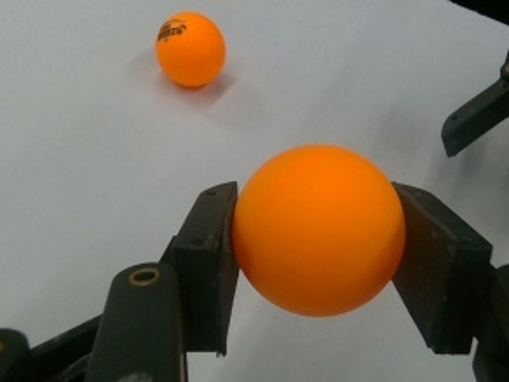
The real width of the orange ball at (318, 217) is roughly 4.0 centimetres.
